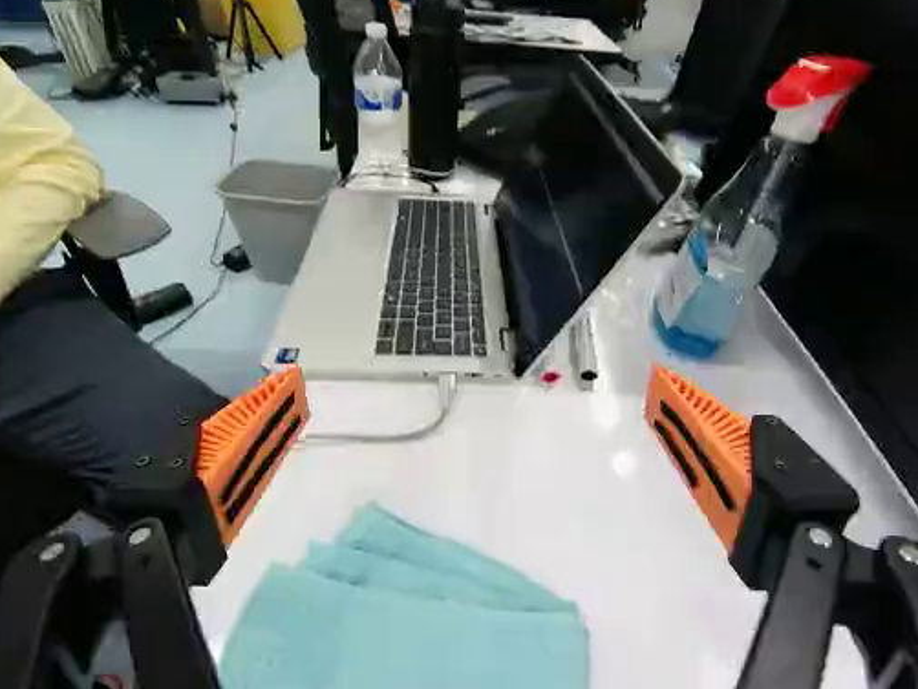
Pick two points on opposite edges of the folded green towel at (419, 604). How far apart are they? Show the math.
Real span ≈ 18.9 cm
Endpoints: (245, 604), (573, 604)
Span in pixels = 573 - 245 = 328 px
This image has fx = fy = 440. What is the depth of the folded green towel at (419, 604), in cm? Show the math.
Distance = focal length * real span / span in pixels = 440 * 18.9 / 328 = 25.4 cm
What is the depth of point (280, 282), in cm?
156.5
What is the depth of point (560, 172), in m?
0.45
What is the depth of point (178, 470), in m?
0.12
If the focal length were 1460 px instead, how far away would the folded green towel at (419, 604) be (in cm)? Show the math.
Distance = focal length * real span / span in pixels = 1460 * 18.9 / 328 = 84.1 cm
